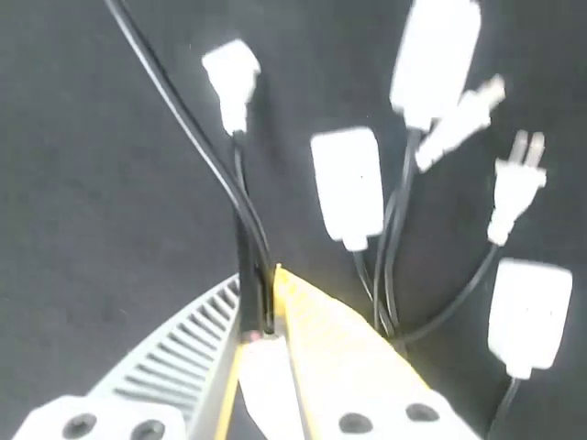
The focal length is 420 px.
how long is the white plug near (530,291) actually, not in the image
No need to be exact.
6 centimetres

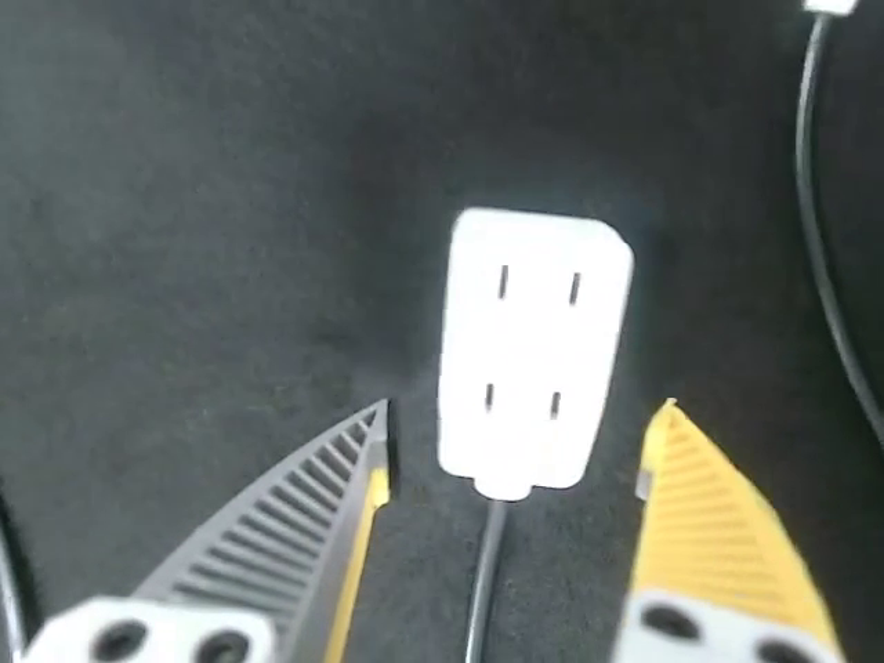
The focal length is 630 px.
how long is the plug near (539,282) actually, not in the image
No need to be exact.
5 centimetres

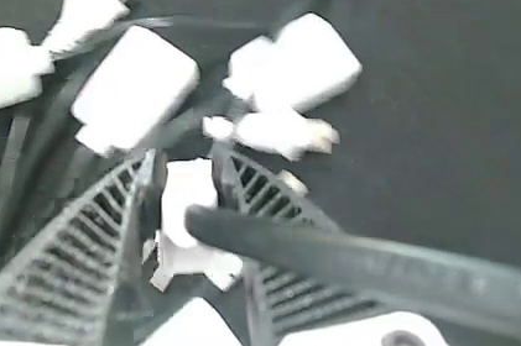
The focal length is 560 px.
how long is the small white connector near (146,77) actually, not in the image
No need to be exact.
6 centimetres

